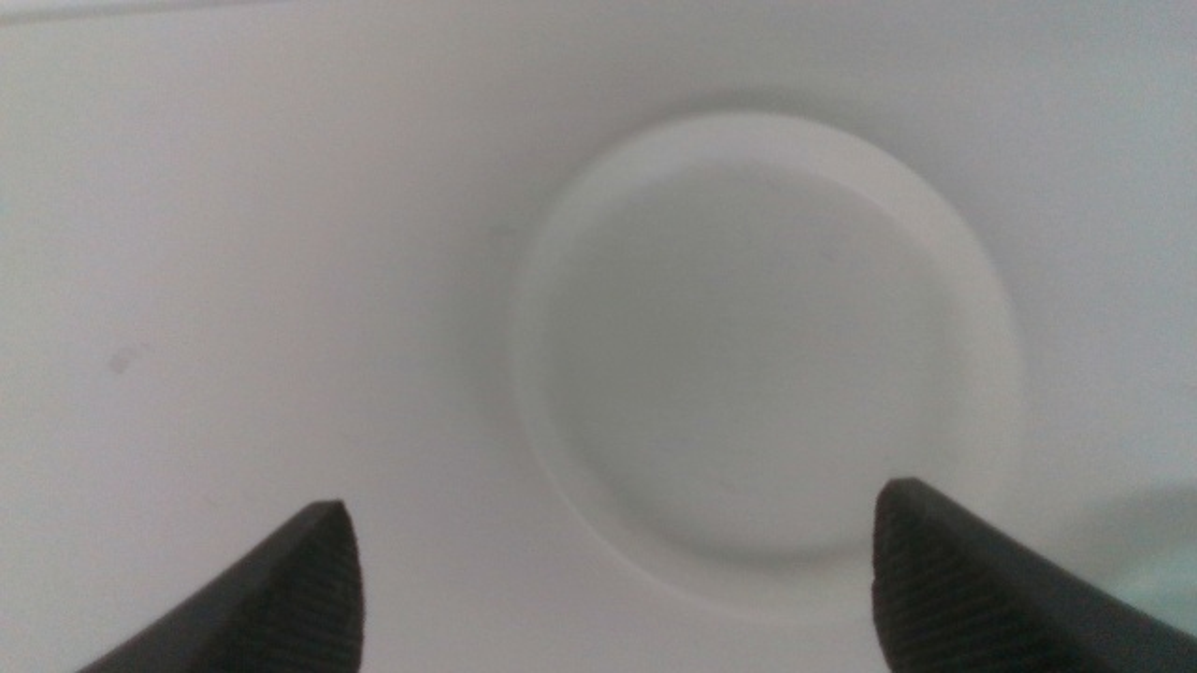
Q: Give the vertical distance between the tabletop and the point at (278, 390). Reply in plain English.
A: It's 0.0 cm up.
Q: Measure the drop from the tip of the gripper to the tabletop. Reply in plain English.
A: I'd estimate 19.2 cm.
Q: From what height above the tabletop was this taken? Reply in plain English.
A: The camera is at 31.4 cm.
